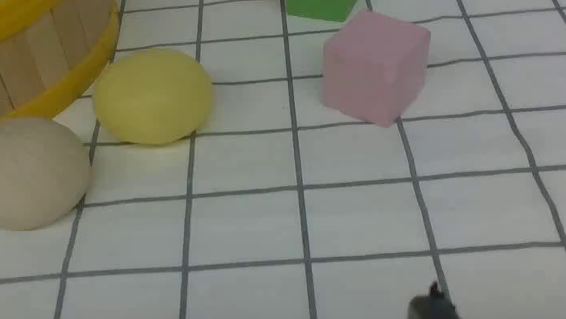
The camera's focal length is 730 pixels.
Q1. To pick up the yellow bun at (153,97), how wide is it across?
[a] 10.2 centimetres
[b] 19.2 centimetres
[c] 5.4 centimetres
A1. c

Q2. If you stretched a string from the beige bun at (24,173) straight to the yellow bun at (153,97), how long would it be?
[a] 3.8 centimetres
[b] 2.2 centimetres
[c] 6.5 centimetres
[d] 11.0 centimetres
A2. c

